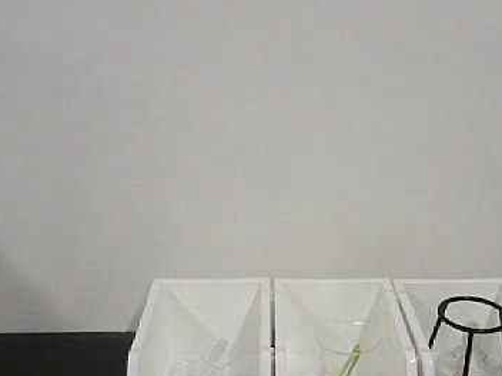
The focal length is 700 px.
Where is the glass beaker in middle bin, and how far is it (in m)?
(342, 355), 0.940 m
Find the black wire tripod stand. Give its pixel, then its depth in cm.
(442, 321), 92.7 cm
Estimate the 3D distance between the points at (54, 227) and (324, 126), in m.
0.388
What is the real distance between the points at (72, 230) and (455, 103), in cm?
53.5
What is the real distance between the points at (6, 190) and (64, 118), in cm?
13.1
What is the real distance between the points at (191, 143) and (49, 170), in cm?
19.3
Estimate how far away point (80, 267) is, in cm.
97.8
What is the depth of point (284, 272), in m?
0.988
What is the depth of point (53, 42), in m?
0.861
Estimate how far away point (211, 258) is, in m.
0.976
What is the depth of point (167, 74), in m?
0.871
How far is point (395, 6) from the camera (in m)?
0.849
